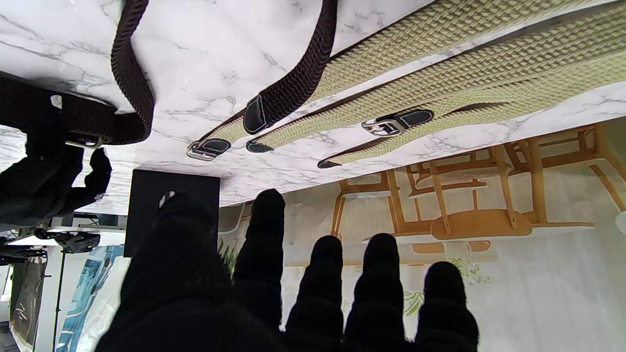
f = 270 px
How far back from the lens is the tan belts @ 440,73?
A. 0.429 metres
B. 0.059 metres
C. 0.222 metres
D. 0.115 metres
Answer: C
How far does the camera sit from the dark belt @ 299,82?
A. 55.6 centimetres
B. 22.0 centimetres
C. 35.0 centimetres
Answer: B
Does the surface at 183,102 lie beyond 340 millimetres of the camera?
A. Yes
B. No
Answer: B
